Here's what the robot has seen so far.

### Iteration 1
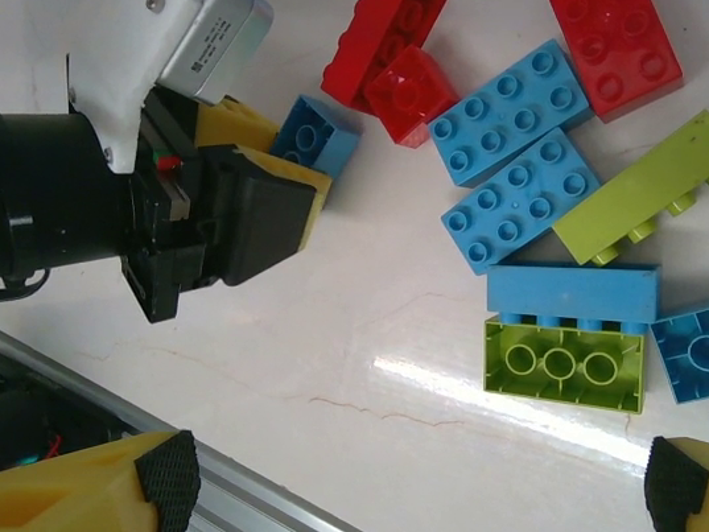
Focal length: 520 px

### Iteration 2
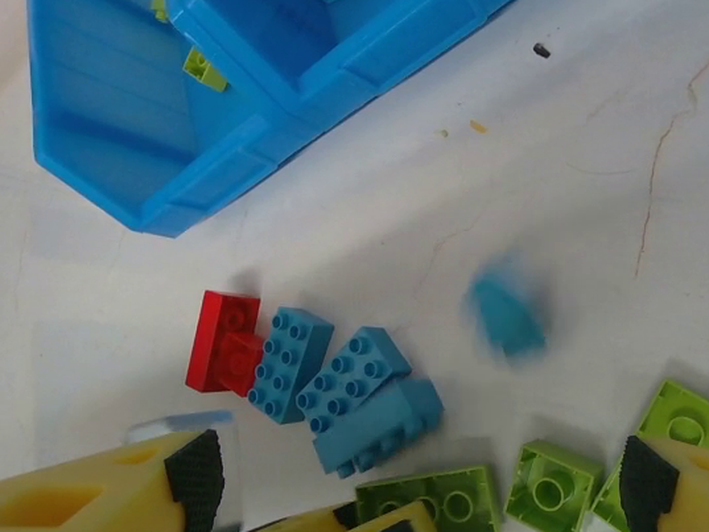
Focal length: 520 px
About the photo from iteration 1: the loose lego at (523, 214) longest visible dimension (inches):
2.5
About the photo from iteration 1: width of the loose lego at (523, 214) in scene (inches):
1.2
